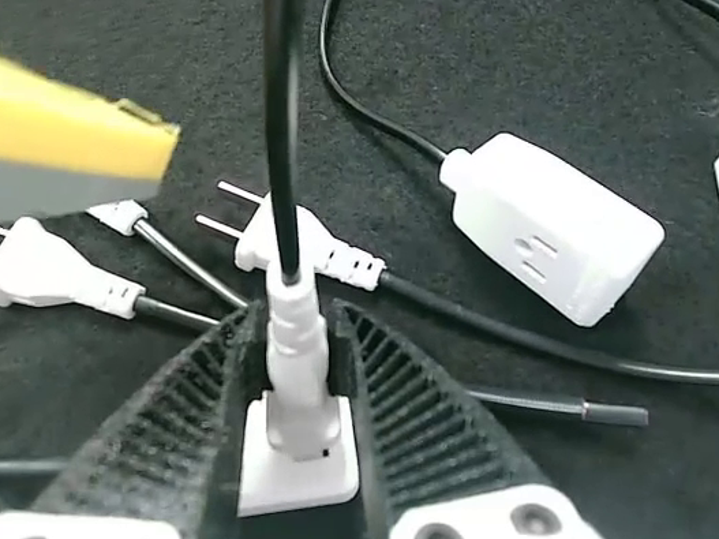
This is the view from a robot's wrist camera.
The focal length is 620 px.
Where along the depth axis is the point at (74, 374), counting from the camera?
15.8 centimeters

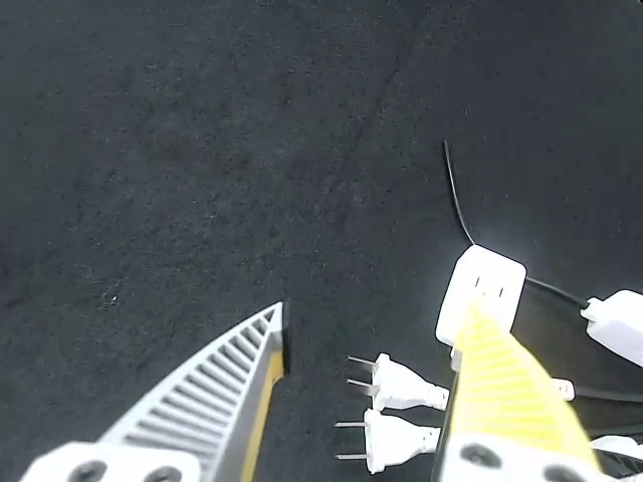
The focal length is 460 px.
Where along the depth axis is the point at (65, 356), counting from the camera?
20.4 centimeters

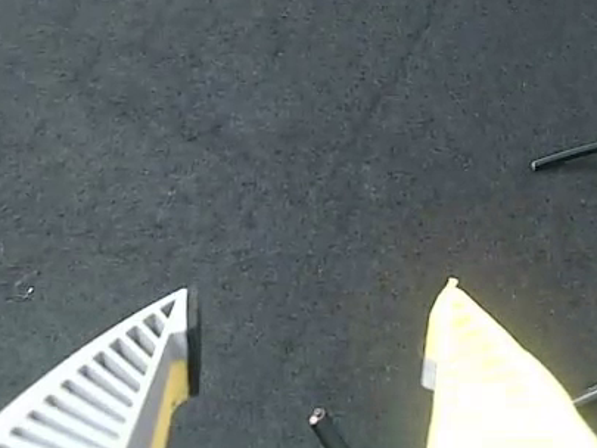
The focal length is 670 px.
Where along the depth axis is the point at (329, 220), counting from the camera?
25.6 centimeters

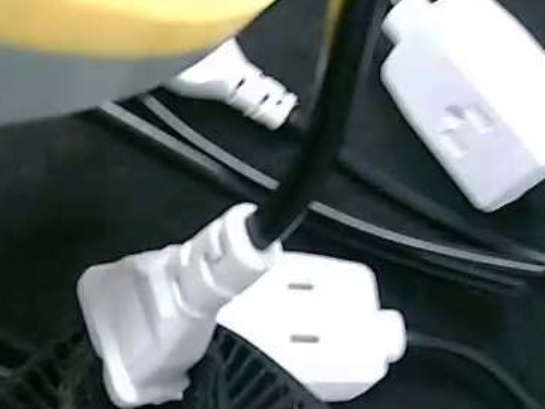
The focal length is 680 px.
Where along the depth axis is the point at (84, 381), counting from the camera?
10.4 centimeters

